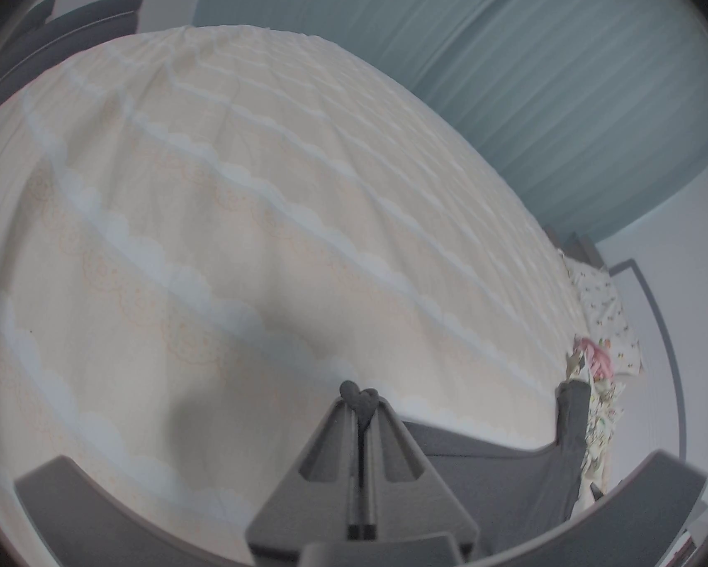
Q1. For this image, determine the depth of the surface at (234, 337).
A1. 8.7 cm.

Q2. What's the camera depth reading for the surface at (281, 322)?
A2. 10.1 cm.

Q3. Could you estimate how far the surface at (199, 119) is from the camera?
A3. 12.4 cm.

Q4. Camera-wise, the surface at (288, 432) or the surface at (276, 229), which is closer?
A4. The surface at (288, 432).

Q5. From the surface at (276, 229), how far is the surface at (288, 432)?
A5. 10.6 cm.

